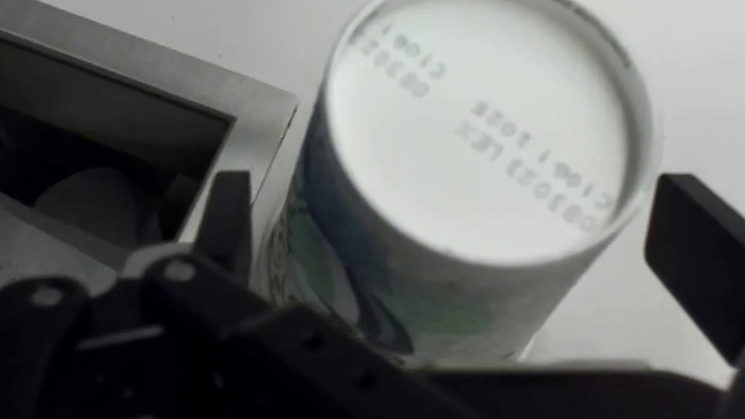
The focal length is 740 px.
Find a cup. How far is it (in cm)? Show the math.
Location: (485, 113)
Opposite edges: (347, 293), (583, 9)
Span in pixels = √((583 - 347)² + (293 - 9)²) = 369 px
True span ≈ 7.0 cm
Depth = focal length · true span / span in pixels = 740 · 7.0 / 369 = 14.0 cm
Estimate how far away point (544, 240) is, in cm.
12.1
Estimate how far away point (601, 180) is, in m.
0.126
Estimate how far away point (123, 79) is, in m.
0.259
